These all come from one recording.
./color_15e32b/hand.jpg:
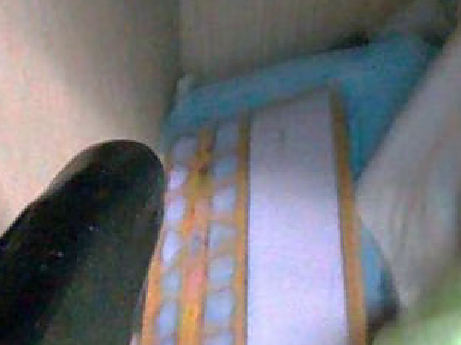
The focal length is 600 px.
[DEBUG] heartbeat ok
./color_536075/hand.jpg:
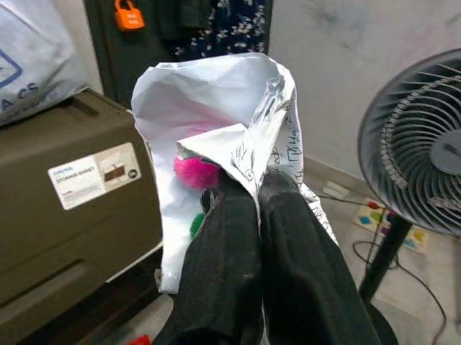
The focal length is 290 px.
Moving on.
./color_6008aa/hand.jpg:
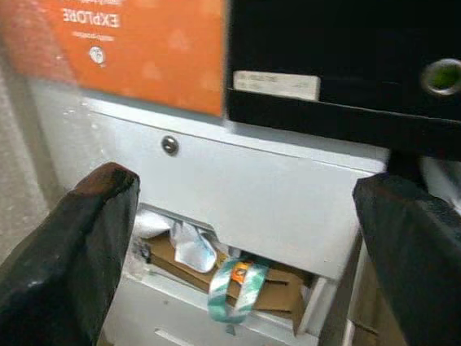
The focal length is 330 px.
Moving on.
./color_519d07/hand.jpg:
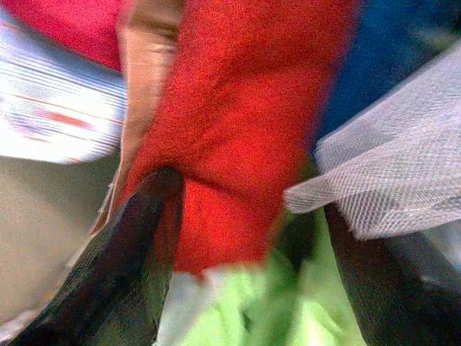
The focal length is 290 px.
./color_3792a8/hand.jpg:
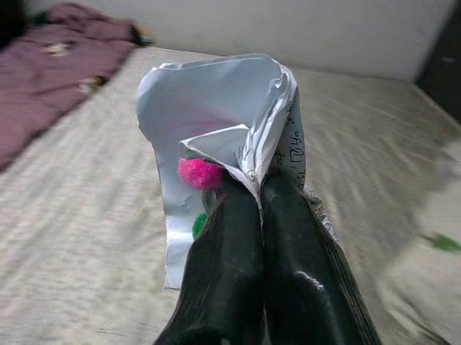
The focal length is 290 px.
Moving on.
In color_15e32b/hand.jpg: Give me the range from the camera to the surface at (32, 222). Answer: 7.8 centimeters
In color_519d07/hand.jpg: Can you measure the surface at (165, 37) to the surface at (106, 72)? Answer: 2.7 centimeters
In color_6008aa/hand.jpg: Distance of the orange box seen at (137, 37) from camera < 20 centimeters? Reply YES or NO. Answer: NO
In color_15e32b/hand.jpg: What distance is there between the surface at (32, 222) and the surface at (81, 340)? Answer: 1.6 centimeters
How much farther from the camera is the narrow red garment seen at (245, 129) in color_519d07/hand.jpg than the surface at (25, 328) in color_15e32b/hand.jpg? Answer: 3.7 centimeters
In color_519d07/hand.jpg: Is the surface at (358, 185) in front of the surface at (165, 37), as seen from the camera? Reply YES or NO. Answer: YES
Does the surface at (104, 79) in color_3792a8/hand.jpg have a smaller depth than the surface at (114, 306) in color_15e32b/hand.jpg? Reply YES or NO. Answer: NO
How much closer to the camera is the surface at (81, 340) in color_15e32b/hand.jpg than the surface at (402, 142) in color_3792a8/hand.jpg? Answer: 82.9 centimeters
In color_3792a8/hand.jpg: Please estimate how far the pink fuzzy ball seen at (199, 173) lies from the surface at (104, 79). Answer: 103.1 centimeters
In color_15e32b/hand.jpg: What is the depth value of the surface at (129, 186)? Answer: 9.0 centimeters
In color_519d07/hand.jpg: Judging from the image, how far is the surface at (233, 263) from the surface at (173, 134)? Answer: 6.0 centimeters
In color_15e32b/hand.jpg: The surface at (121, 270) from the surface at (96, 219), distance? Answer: 1.0 centimeters
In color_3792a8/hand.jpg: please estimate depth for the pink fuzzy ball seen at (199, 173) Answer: 10.3 centimeters
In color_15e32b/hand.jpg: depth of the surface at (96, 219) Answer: 7.8 centimeters
